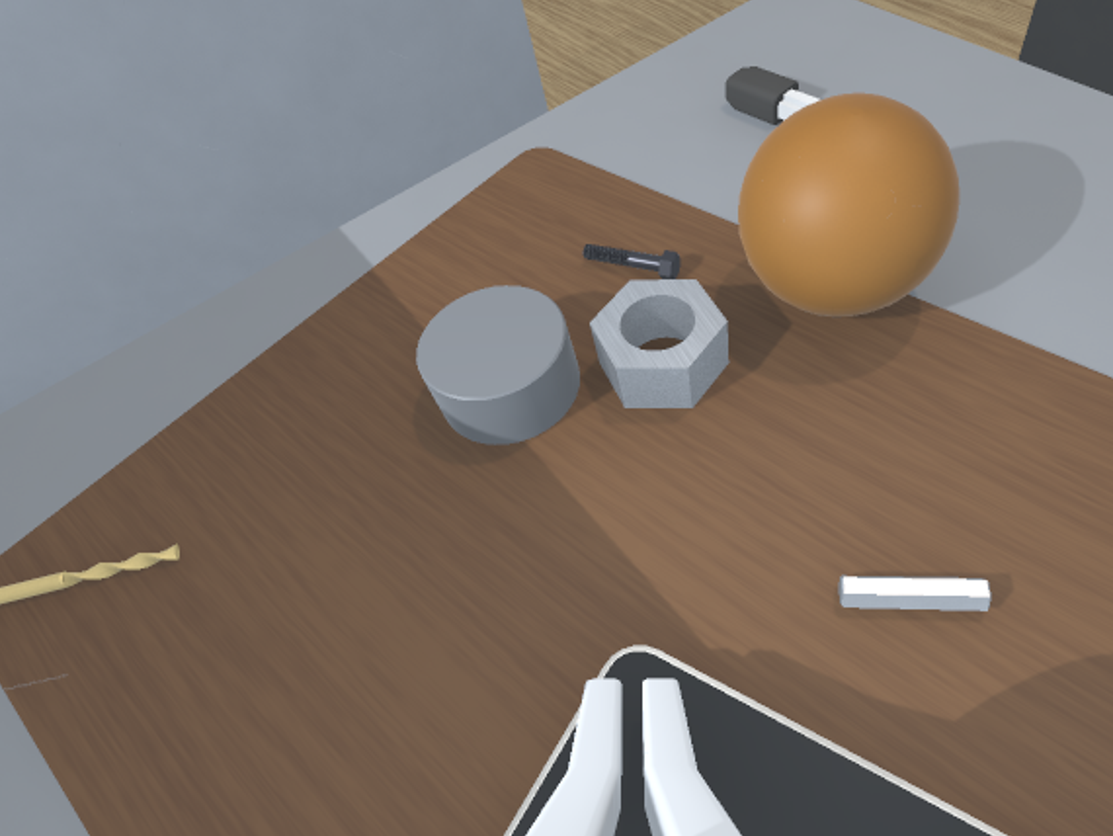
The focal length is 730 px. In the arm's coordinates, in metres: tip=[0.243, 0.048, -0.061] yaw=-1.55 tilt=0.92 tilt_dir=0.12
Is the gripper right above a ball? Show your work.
Ball: pixel (848, 206)
Where the gripper would land if lowered straight down: (637, 713)
Gap right in the picture ~ 0.066 m
Gap up in the picture ~ 0.121 m
Picture right, in the arm's axes = (cos(yaw), sin(yaw)) = (cos(-1.55), sin(-1.55)) = (0.021, -1.000)
Picture up, in the arm's axes = (-sin(yaw), cos(yaw)) = (1.000, 0.021)
Move = gap right * picture right + gap up * picture up = 0.066 * (0.021, -1.000) + 0.121 * (1.000, 0.021) = (0.122, -0.063) m
Target = tip + move = (0.243, 0.048) + (0.122, -0.063) = (0.365, -0.015) m
Length of the move = sqrt(0.122**2 + (-0.063)**2) = 0.137 m
Lined up (within 0.02 m)? 0.137 >= 0.02, so no
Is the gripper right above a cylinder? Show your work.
Cylinder: pixel (500, 364)
Where the gripper would land if lowered straight down: (637, 713)
Gap right in the picture ~ -0.039 m
Gap up in the picture ~ 0.102 m
Picture right, in the arm's axes = (cos(yaw), sin(yaw)) = (cos(-1.55), sin(-1.55)) = (0.021, -1.000)
Picture up, in the arm's axes = (-sin(yaw), cos(yaw)) = (1.000, 0.021)
Move = gap right * picture right + gap up * picture up = -0.039 * (0.021, -1.000) + 0.102 * (1.000, 0.021) = (0.101, 0.041) m
Target = tip + move = (0.243, 0.048) + (0.101, 0.041) = (0.344, 0.089) m
Length of the move = sqrt(0.101**2 + 0.041**2) = 0.109 m
Lined up (within 0.02 m)? 0.109 >= 0.02, so no
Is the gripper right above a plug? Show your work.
Plug: pixel (766, 94)
Where the gripper would land if lowered straight down: (637, 713)
Gap right in the picture ~ 0.058 m
Gap up in the picture ~ 0.251 m
Picture right, in the arm's axes = (cos(yaw), sin(yaw)) = (cos(-1.55), sin(-1.55)) = (0.021, -1.000)
Picture up, in the arm's axes = (-sin(yaw), cos(yaw)) = (1.000, 0.021)
Move = gap right * picture right + gap up * picture up = 0.058 * (0.021, -1.000) + 0.251 * (1.000, 0.021) = (0.252, -0.053) m
Target = tip + move = (0.243, 0.048) + (0.252, -0.053) = (0.495, -0.005) m
Length of the move = sqrt(0.252**2 + (-0.053)**2) = 0.258 m
Lined up (within 0.02 m)? 0.258 >= 0.02, so no
